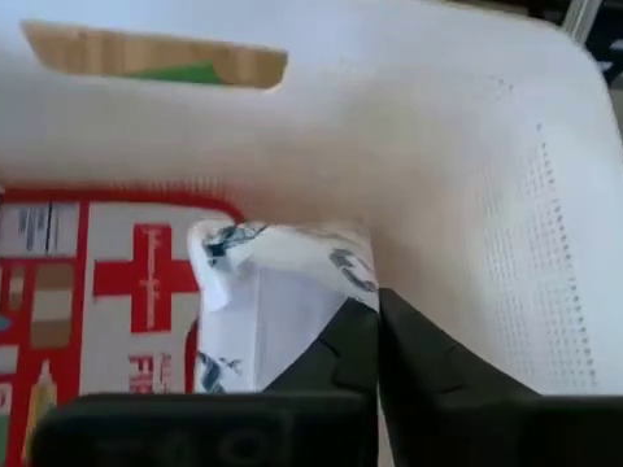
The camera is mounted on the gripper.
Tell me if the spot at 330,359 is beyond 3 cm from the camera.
Yes
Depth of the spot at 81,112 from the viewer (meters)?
0.172 m
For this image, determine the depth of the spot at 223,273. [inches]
4.7 in
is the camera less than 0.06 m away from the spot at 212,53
No
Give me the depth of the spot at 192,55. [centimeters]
15.1 cm
